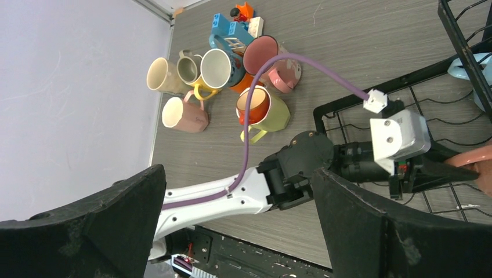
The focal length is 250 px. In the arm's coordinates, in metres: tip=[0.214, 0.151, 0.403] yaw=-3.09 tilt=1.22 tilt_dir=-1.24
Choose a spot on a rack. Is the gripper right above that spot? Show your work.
Rack: at (462, 204)
Spot straight below the gripper: (368, 196)
Offset right in the image ~ 0.128 m
Offset up in the image ~ -0.016 m
Image right, in the arm's axes = (cos(yaw), sin(yaw)) = (cos(-3.09), sin(-3.09)) = (-0.999, -0.052)
Image up, in the arm's axes = (-sin(yaw), cos(yaw)) = (0.052, -0.999)
Move = offset right * image right + offset up * image up = 0.128 * (-0.999, -0.052) + (-0.016) * (0.052, -0.999) = (-0.129, 0.009) m
Target = tip + move = (0.214, 0.151) + (-0.129, 0.009) = (0.085, 0.160) m
Distance to move = sqrt((-0.129)**2 + 0.009**2) = 0.129 m
Lined up (within 0.02 m)? 0.129 >= 0.02, so no
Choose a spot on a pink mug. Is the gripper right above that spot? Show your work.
Pink mug: at (474, 159)
Spot straight below the gripper: (368, 196)
Offset right in the image ~ 0.141 m
Offset up in the image ~ 0.034 m
Image right, in the arm's axes = (cos(yaw), sin(yaw)) = (cos(-3.09), sin(-3.09)) = (-0.999, -0.052)
Image up, in the arm's axes = (-sin(yaw), cos(yaw)) = (0.052, -0.999)
Move = offset right * image right + offset up * image up = 0.141 * (-0.999, -0.052) + 0.034 * (0.052, -0.999) = (-0.139, -0.041) m
Target = tip + move = (0.214, 0.151) + (-0.139, -0.041) = (0.075, 0.110) m
Distance to move = sqrt((-0.139)**2 + (-0.041)**2) = 0.145 m
Lined up (within 0.02 m)? 0.145 >= 0.02, so no
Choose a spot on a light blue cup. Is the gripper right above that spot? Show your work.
Light blue cup: at (456, 72)
Spot straight below the gripper: (368, 196)
Offset right in the image ~ 0.152 m
Offset up in the image ~ 0.172 m
Image right, in the arm's axes = (cos(yaw), sin(yaw)) = (cos(-3.09), sin(-3.09)) = (-0.999, -0.052)
Image up, in the arm's axes = (-sin(yaw), cos(yaw)) = (0.052, -0.999)
Move = offset right * image right + offset up * image up = 0.152 * (-0.999, -0.052) + 0.172 * (0.052, -0.999) = (-0.143, -0.180) m
Target = tip + move = (0.214, 0.151) + (-0.143, -0.180) = (0.071, -0.029) m
Distance to move = sqrt((-0.143)**2 + (-0.180)**2) = 0.230 m
Lined up (within 0.02 m)? 0.230 >= 0.02, so no
